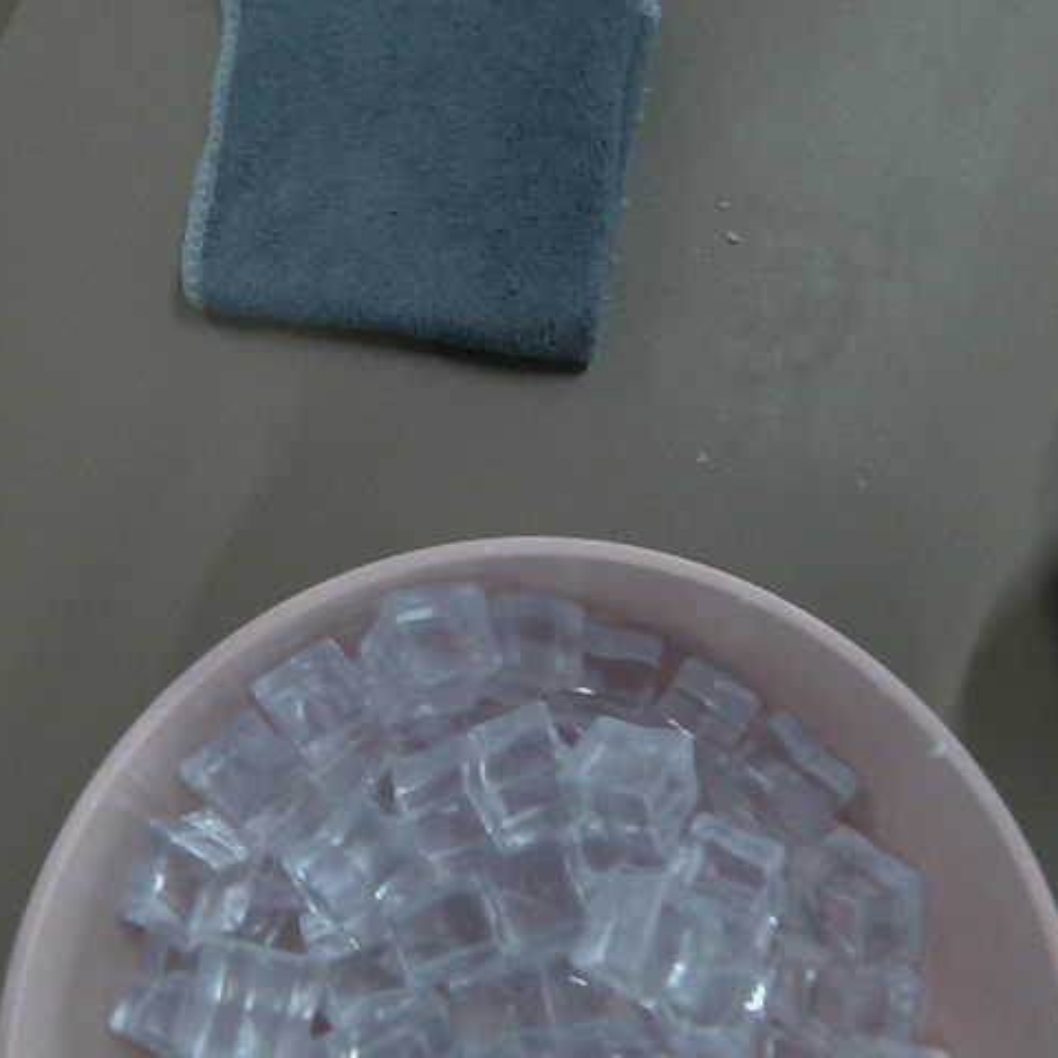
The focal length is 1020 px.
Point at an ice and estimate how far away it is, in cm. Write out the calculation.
Pixel: (860, 902)
Edges: (791, 890), (925, 897)
Size in the image = sqrt((925 - 791)^2 + (897 - 890)^2) = 134 px
Actual size ≈ 2.9 cm
Depth = focal length * actual size / size in the image = 1020 * 2.9 / 134 = 22.1 cm
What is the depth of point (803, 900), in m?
0.235
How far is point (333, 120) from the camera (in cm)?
30.4
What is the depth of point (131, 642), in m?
0.294
